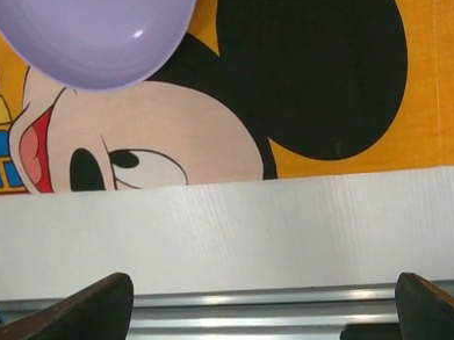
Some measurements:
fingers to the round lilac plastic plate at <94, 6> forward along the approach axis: 28 centimetres
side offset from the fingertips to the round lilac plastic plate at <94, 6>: left: 14 centimetres
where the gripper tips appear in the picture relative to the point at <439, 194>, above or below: below
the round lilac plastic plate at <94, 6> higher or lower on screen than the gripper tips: higher
